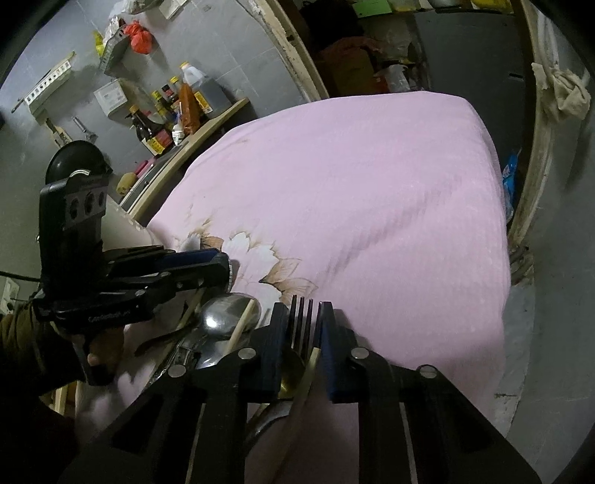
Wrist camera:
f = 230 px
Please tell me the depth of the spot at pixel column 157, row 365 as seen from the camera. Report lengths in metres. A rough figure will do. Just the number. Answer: 0.15
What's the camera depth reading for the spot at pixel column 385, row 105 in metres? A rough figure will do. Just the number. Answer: 0.23
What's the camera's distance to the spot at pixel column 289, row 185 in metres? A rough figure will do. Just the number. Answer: 0.21
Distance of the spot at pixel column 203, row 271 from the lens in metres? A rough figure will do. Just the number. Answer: 0.16
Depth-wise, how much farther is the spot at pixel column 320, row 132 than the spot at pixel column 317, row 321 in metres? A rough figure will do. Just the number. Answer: 0.12
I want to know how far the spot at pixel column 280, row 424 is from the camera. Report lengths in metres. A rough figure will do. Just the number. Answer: 0.10
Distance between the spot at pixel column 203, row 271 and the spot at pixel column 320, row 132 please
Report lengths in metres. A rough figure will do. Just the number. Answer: 0.20
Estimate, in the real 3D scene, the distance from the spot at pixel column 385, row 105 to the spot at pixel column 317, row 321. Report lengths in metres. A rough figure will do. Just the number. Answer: 0.27
